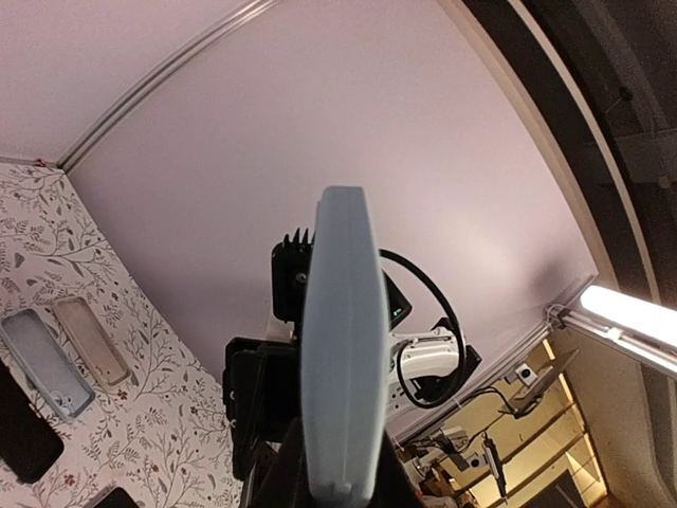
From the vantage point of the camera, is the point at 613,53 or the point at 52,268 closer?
the point at 52,268

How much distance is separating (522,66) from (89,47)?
2.538 metres

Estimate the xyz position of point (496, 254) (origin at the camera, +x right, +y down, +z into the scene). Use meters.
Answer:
(0.378, 0.013, 0.791)

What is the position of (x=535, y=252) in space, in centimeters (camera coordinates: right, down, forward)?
(49.6, 0.8, 80.2)

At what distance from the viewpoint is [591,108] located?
1.601 metres

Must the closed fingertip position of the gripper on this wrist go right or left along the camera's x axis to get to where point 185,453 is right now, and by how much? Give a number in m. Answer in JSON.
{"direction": "left", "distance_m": 0.229}

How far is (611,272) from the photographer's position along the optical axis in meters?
2.424

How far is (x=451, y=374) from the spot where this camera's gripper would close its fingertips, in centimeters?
47.0

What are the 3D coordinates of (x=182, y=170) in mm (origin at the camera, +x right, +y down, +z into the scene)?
(-321, -164, 699)

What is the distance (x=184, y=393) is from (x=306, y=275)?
511 mm

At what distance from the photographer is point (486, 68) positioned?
735 mm

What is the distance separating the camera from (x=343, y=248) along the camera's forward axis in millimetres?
65

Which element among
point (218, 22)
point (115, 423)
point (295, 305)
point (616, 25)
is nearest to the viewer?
point (295, 305)

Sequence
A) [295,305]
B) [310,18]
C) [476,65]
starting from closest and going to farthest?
[295,305] → [310,18] → [476,65]

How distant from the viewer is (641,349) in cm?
49.6

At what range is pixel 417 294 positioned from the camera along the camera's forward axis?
30.71 inches

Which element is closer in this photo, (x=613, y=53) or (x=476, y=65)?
(x=476, y=65)

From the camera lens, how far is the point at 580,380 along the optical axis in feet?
11.994

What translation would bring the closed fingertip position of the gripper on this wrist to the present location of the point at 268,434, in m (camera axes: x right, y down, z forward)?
(-0.045, 0.070, 0.121)

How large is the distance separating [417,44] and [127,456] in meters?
0.926

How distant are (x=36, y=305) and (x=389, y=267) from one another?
0.657 m

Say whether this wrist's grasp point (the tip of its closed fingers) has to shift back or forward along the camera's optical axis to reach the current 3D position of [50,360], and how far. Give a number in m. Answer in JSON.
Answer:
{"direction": "forward", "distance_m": 0.243}

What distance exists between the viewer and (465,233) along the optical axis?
776mm

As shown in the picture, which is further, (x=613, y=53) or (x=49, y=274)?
(x=613, y=53)

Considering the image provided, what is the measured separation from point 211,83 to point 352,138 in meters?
0.328

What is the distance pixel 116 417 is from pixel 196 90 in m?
0.636

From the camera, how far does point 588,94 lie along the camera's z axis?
1592 millimetres
